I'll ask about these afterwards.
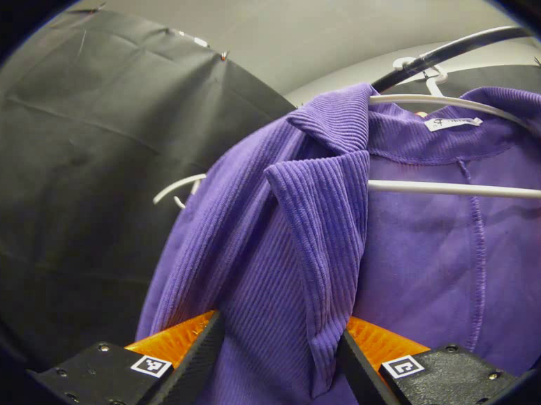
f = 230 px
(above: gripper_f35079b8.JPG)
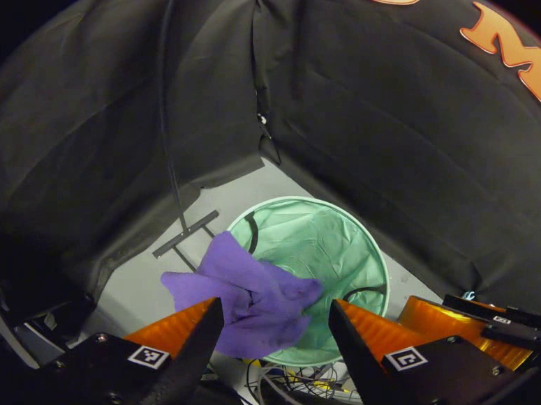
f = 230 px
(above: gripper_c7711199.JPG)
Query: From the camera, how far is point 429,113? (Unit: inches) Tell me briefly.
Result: 19.0 in.
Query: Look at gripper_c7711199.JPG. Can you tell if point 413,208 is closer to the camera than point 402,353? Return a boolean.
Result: false
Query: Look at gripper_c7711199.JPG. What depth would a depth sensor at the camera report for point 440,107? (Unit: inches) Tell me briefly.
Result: Around 17.5 in.
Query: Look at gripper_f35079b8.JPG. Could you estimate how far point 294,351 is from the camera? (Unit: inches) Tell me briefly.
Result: It's 4.1 in away.
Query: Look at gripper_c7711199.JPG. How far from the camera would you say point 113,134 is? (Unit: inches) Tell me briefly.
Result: 18.6 in or so.
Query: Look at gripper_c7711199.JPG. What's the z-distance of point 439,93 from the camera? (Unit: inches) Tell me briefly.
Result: Point 439,93 sits about 16.4 in away.
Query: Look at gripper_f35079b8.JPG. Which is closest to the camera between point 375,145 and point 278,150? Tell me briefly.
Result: That's point 278,150.
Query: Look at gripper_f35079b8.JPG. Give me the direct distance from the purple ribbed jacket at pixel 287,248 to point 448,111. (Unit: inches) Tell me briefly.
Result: Around 7.4 in.
